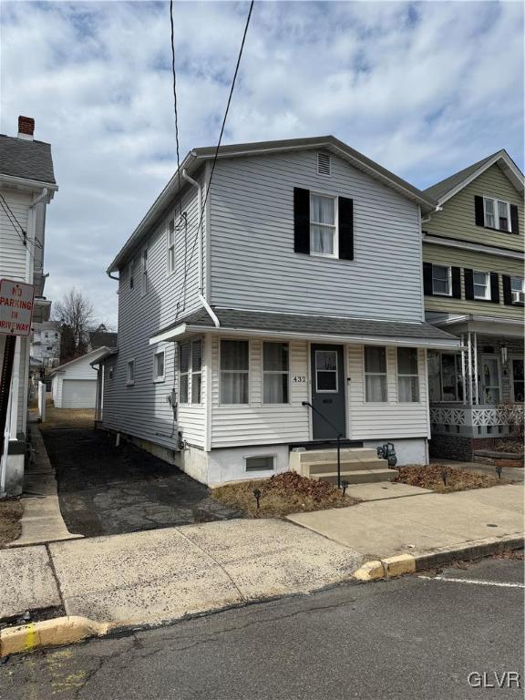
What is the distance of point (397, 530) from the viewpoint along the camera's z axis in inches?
267

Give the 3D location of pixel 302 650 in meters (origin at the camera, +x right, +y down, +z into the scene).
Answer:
(0.30, 2.28, 3.78)

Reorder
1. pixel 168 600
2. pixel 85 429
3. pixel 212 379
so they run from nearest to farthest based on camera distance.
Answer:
pixel 168 600 → pixel 212 379 → pixel 85 429

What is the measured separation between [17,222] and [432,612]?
8.93 metres

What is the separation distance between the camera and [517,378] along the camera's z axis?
1712 cm

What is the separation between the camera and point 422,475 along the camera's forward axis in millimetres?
10547

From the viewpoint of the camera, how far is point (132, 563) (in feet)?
17.7

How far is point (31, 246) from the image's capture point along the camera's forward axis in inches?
361

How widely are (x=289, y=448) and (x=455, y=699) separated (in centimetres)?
727

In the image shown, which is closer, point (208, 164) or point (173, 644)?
point (173, 644)

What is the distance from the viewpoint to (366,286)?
40.0ft

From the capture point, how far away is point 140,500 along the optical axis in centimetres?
837

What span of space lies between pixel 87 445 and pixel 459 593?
42.0ft

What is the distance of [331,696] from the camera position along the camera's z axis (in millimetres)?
3174

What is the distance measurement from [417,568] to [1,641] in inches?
164

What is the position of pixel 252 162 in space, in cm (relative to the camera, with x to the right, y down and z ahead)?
(-23, -413, 1096)

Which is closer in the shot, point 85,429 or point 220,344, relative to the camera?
point 220,344

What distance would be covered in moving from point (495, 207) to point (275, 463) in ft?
40.8

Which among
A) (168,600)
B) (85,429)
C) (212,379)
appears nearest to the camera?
(168,600)

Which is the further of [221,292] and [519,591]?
[221,292]

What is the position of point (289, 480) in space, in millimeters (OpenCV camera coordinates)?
(510, 2482, 9422)

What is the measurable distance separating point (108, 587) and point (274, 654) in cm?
190

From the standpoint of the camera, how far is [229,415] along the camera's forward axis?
9742 mm
